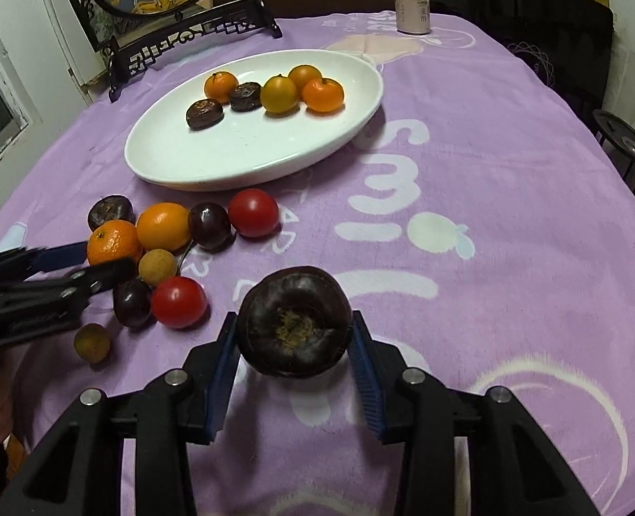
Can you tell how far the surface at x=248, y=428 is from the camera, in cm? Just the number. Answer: 12.3
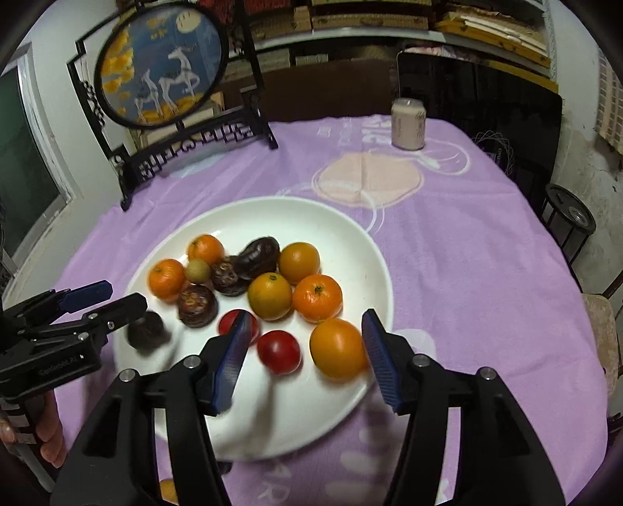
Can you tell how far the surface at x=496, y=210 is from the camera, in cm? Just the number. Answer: 23.2
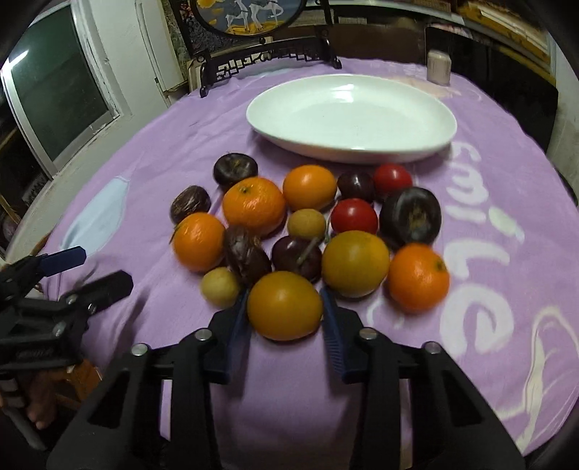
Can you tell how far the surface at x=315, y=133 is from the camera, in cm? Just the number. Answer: 22.6
